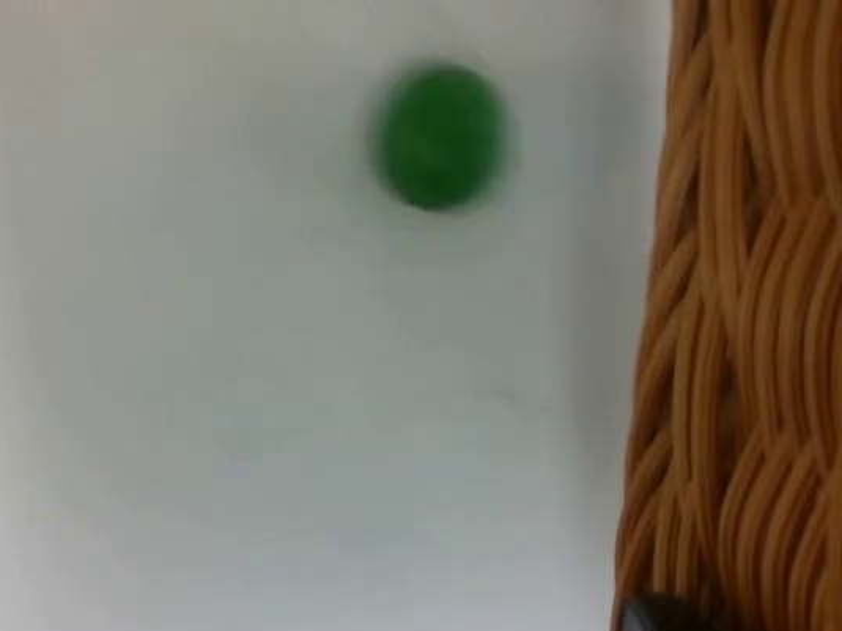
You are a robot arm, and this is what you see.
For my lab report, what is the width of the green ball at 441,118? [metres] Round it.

The green ball at 441,118: about 0.04 metres.

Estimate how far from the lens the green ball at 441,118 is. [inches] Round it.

The green ball at 441,118 sits about 13 inches away.

